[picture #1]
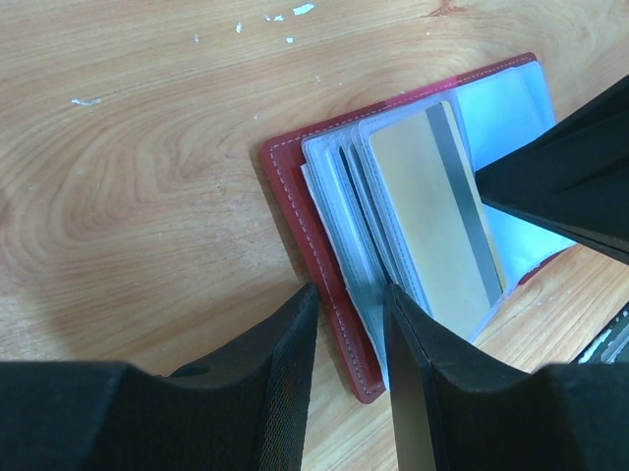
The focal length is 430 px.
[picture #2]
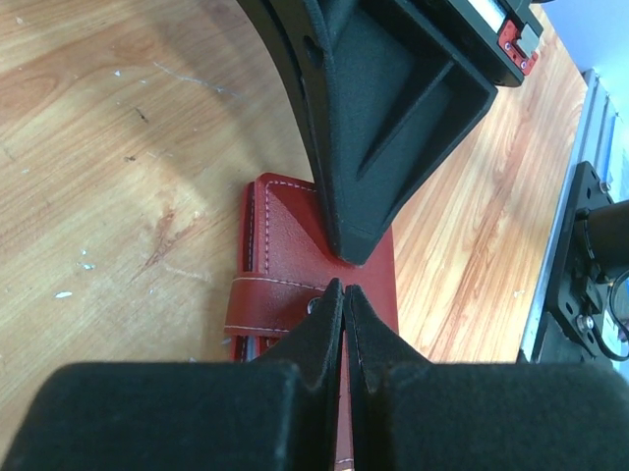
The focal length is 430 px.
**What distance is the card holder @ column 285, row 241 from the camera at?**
154 millimeters.

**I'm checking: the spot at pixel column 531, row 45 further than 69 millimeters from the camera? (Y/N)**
Y.

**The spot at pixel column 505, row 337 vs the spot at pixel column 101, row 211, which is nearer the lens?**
The spot at pixel column 101, row 211.

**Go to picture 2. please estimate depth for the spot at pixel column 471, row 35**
118 millimeters.

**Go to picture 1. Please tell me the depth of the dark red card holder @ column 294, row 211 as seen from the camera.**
145 millimeters.

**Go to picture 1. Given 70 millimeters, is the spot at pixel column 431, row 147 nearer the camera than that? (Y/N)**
N.

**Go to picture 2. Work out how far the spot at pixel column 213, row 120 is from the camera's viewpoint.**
181 millimeters.

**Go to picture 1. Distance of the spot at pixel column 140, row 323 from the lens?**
129 millimeters.

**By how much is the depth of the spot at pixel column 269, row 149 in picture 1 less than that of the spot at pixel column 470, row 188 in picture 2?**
139 millimeters.

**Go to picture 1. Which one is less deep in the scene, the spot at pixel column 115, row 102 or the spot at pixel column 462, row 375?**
The spot at pixel column 462, row 375.

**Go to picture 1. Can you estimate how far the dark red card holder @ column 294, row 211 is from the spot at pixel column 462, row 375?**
86 millimeters.

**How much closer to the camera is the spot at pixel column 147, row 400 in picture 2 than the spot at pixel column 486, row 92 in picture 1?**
150 millimeters.

